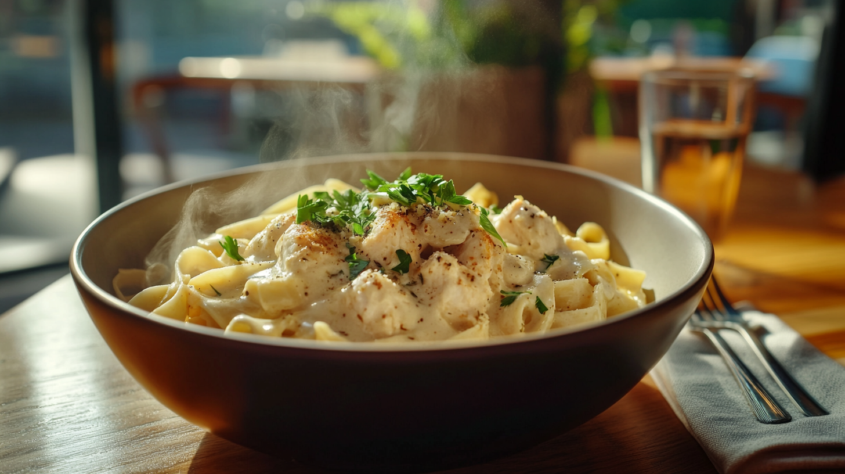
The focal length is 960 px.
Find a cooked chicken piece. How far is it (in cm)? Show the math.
Location: (313, 260)
Edge pixels: (287, 229), (337, 288)
Span in pixels = √((337 − 287)² + (288 − 229)²) = 77 px
True span ≈ 2.9 cm
Distance = focal length × true span ÷ span in pixels = 960 × 2.9 ÷ 77 = 36.2 cm
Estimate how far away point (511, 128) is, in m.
0.700
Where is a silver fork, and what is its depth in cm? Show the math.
Location: (755, 344)
Edge pixels: (706, 291), (818, 415)
Span in pixels = √((818 − 706)² + (415 − 291)²) = 167 px
True span ≈ 6.8 cm
Distance = focal length × true span ÷ span in pixels = 960 × 6.8 ÷ 167 = 39.1 cm
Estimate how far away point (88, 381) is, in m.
0.368
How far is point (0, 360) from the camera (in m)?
0.384
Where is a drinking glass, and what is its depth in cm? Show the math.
Location: (696, 140)
Edge pixels: (693, 70), (711, 238)
Span in pixels = √((711 − 693)² + (238 − 70)²) = 169 px
True span ≈ 9.3 cm
Distance = focal length × true span ÷ span in pixels = 960 × 9.3 ÷ 169 = 52.8 cm
